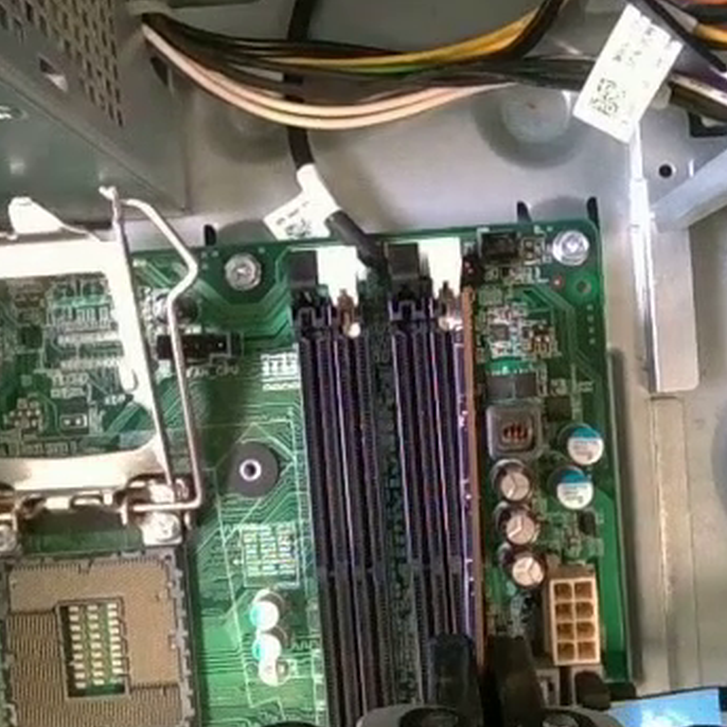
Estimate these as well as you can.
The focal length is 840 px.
1. From this photo, how wide is the white power connector near 569,624? Tell me briefly.
0.5 inches
2. How far away from the viewer does the ram near 475,522 sit? Tell me briefly.
About 6.9 inches from the camera.
3. I'd like the real length of the white power connector near 569,624, please. Tell me briefly.
Estimated 0.8 inches.
4. Estimate how far from the lens the white power connector near 569,624 is. Tell me briefly.
Maybe 7.0 inches.
5. How much distance separates the camera from the open processor socket near 92,639? Tell me briefly.
7.3 inches.
